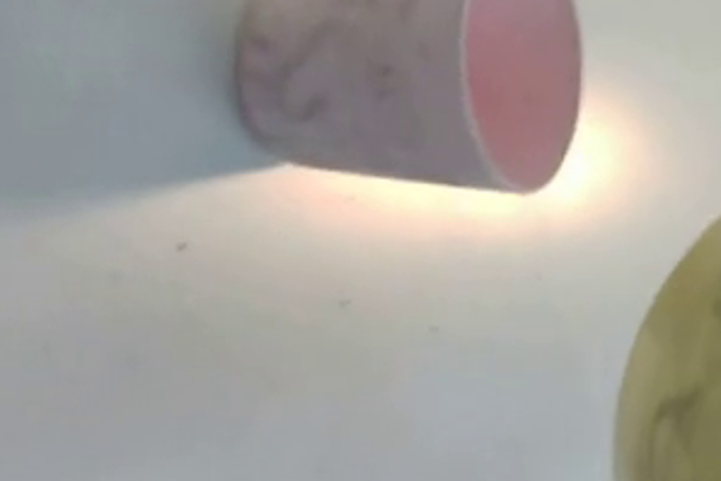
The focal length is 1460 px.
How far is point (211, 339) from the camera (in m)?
0.411
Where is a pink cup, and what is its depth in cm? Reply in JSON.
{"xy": [417, 66], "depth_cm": 38.6}
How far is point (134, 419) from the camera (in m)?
0.386
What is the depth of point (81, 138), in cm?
37.0
